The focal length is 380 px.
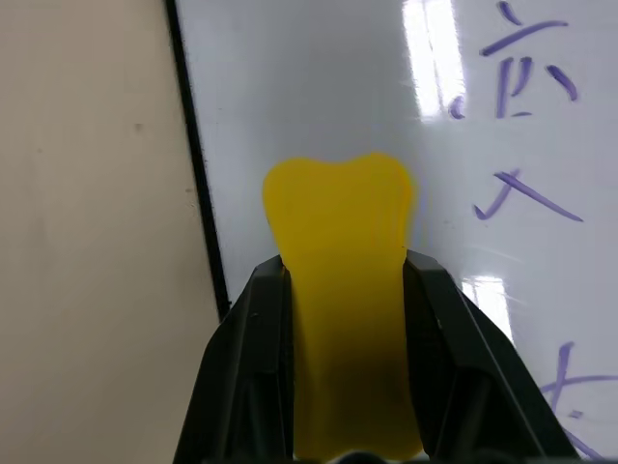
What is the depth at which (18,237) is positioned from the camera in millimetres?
110

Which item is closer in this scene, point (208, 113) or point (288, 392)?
point (288, 392)

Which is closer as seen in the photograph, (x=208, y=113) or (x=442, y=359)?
(x=442, y=359)

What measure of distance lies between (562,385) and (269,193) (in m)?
0.095

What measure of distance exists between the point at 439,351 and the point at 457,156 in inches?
2.34

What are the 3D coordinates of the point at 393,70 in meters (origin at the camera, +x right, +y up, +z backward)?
(0.025, 0.045, -0.105)

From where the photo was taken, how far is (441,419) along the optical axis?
0.214 feet

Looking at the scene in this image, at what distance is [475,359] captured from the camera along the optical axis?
61mm

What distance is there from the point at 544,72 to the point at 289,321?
9.3cm

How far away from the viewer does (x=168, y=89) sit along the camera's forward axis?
0.124m

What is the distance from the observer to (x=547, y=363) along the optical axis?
10.3cm

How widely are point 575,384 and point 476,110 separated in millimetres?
79

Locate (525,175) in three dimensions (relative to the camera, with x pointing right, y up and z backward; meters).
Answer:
(0.060, 0.015, -0.103)

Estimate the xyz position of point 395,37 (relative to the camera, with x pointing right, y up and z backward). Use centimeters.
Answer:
(2.5, 5.4, -10.5)

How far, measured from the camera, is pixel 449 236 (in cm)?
10.2

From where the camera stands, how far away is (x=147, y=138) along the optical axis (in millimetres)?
122

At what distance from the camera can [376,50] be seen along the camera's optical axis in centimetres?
10.6

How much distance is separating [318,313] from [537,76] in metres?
0.085

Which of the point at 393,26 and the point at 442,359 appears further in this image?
the point at 393,26

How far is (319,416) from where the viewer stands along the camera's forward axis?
81 millimetres
